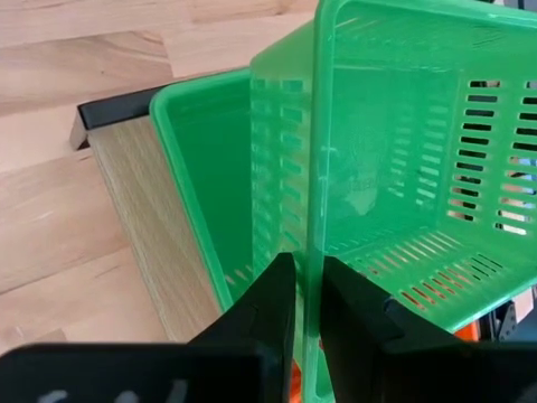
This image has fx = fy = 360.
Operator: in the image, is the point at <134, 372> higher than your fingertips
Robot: No.
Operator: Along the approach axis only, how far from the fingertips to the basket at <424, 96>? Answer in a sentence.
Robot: Along where the gripper points, the separation between its tips and the basket at <424, 96> is 12.2 centimeters.
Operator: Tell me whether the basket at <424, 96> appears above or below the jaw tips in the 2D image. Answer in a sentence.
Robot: The basket at <424, 96> appears above the jaw tips in the 2D image.
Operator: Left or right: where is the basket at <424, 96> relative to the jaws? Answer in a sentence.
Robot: To line up with the basket at <424, 96>, the gripper must shift right.
